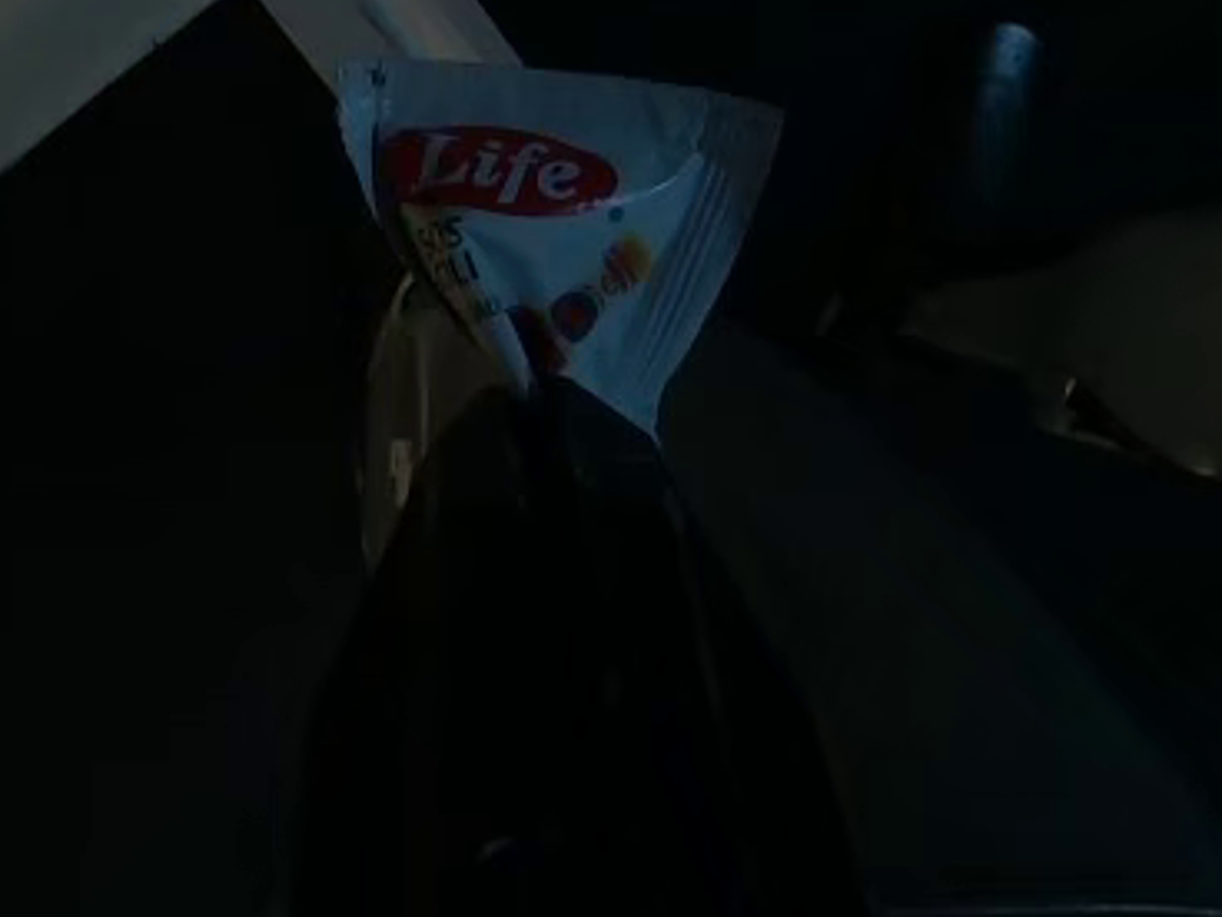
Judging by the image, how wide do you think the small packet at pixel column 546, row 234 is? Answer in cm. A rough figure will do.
4 centimetres.
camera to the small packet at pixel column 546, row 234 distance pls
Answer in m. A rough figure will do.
0.12 metres.
